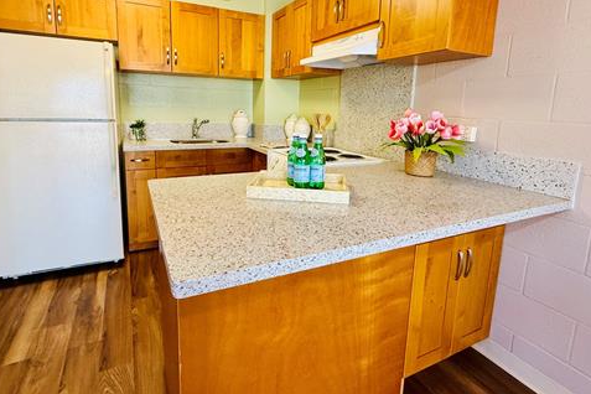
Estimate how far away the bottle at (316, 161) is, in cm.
134.2
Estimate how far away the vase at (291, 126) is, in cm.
300.0
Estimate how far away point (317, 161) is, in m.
1.310
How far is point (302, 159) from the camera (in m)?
1.312
